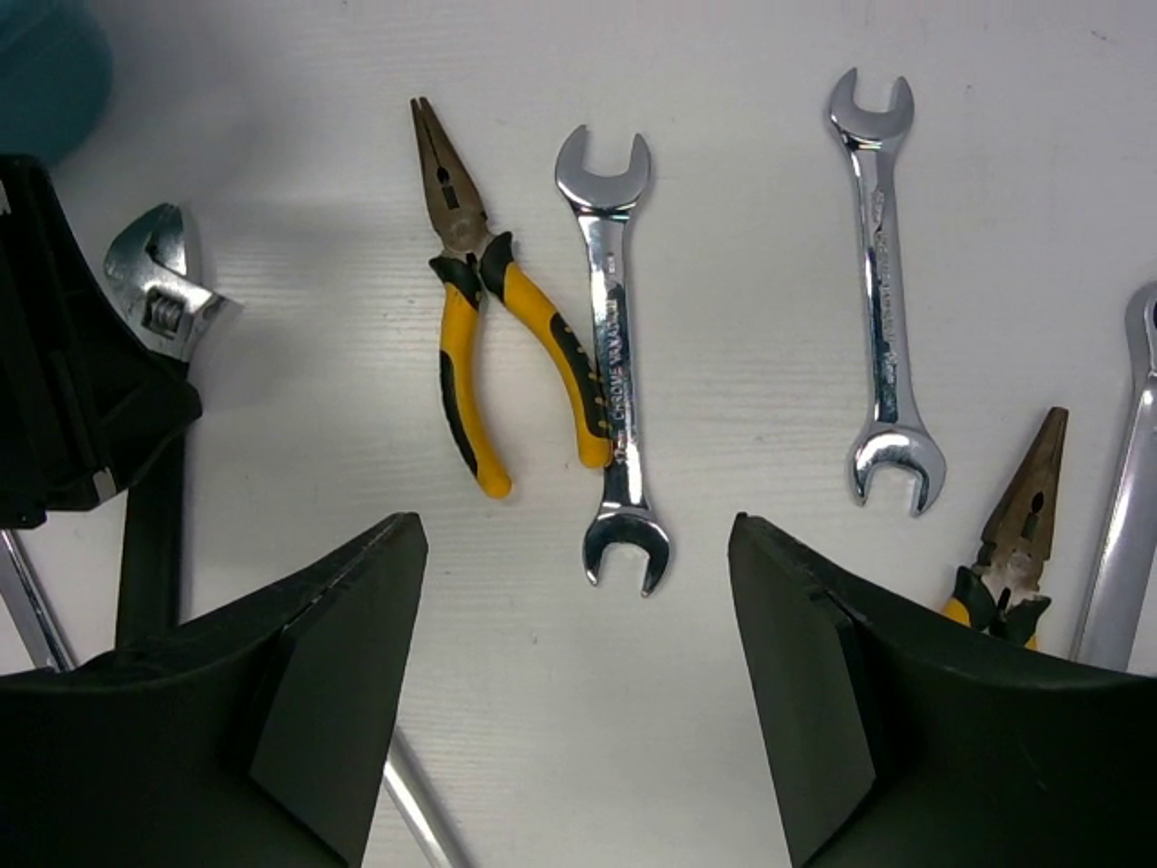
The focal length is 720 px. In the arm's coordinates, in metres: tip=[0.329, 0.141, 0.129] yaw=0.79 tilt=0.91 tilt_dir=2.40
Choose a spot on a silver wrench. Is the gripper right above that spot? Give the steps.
Silver wrench: pixel (893, 438)
Where the gripper would land: (597, 502)
Offset right in the picture ~ 0.113 m
Offset up in the picture ~ 0.024 m
Picture right, in the arm's axes = (cos(yaw), sin(yaw)) = (cos(0.79), sin(0.79)) = (0.704, 0.710)
Picture up, in the arm's axes = (-sin(yaw), cos(yaw)) = (-0.710, 0.704)
Move = offset right * picture right + offset up * picture up = 0.113 * (0.704, 0.710) + 0.024 * (-0.710, 0.704) = (0.063, 0.097) m
New position = tip + move = (0.329, 0.141) + (0.063, 0.097) = (0.392, 0.238) m
Length of the move = sqrt(0.063**2 + 0.097**2) = 0.116 m
Lined up (within 0.02 m)? 0.116 >= 0.02, so no
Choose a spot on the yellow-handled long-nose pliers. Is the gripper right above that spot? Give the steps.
Yellow-handled long-nose pliers: pixel (476, 261)
Where the gripper would land: (597, 502)
Offset right in the picture ~ -0.045 m
Offset up in the picture ~ 0.094 m
Picture right, in the arm's axes = (cos(yaw), sin(yaw)) = (cos(0.79), sin(0.79)) = (0.704, 0.710)
Picture up, in the arm's axes = (-sin(yaw), cos(yaw)) = (-0.710, 0.704)
Move = offset right * picture right + offset up * picture up = -0.045 * (0.704, 0.710) + 0.094 * (-0.710, 0.704) = (-0.098, 0.034) m
New position = tip + move = (0.329, 0.141) + (-0.098, 0.034) = (0.231, 0.175) m
Length of the move = sqrt((-0.098)**2 + 0.034**2) = 0.104 m
Lined up (within 0.02 m)? 0.104 >= 0.02, so no
